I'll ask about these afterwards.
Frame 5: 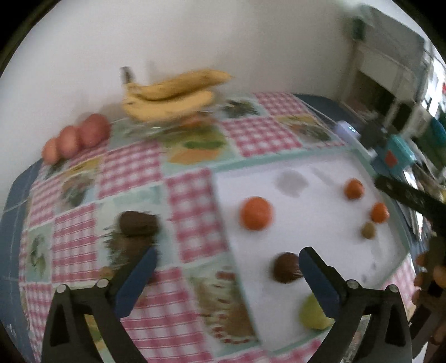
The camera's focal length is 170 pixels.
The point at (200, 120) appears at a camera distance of 28.5 cm.
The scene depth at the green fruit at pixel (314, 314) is 12.6 cm.
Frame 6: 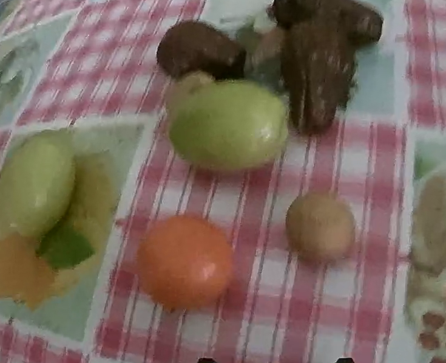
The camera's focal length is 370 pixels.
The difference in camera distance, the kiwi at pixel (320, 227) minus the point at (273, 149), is -2.3 cm.
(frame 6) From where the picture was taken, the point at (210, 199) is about 16.3 cm away.
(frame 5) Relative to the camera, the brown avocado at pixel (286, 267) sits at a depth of 15.6 cm.
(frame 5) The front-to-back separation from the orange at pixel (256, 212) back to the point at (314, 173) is 7.0 cm.
